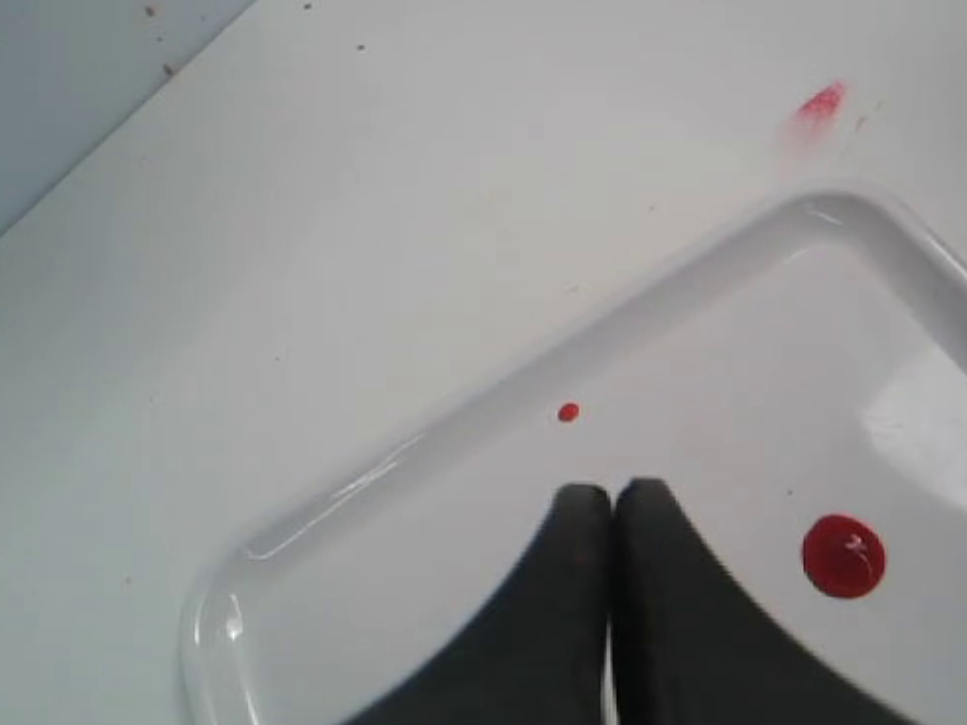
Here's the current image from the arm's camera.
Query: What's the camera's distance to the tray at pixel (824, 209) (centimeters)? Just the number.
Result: 31
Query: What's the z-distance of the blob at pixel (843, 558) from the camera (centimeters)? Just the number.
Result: 26
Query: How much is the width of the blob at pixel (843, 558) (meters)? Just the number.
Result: 0.02
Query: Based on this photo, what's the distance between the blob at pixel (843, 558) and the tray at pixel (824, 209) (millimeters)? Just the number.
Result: 115
